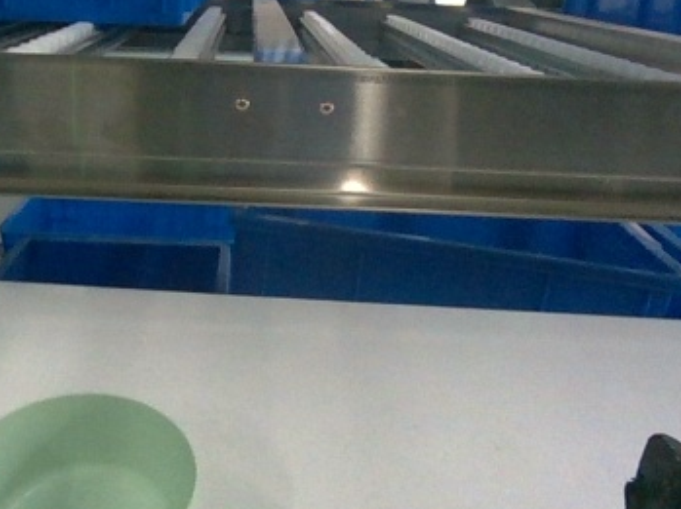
Vertically, in the tool's frame, how far is it from the tool tip's line to the green bowl seen at (82,502)? In centimetres, please. -> Target offset 24.8 cm down.
Which way must you shift to be aligned with the green bowl seen at (82,502): left or right? -> Hmm, left.
What's the distance from my viewpoint to the green bowl seen at (82,502)? In centimetres, please. -> Estimated at 42.0 cm.
